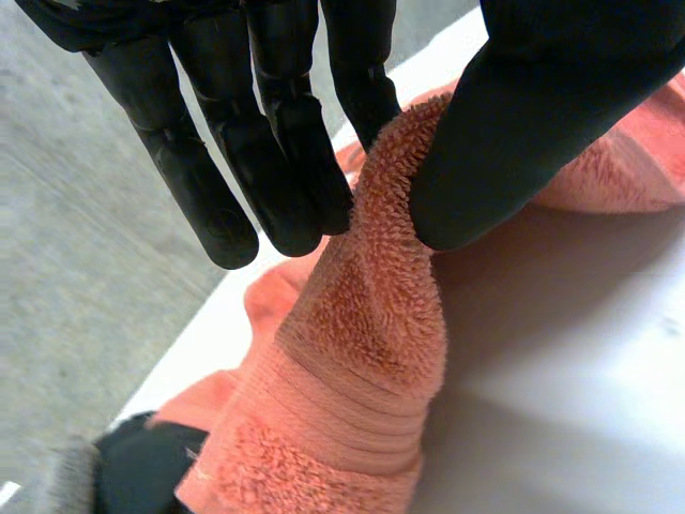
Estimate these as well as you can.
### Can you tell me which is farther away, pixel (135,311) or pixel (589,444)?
Looks like pixel (135,311).

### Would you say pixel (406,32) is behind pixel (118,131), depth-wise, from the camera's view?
yes

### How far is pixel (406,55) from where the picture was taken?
Maybe 1050 mm.

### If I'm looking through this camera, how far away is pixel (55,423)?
Somewhere near 585 mm.

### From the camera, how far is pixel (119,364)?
The depth is 637 mm.

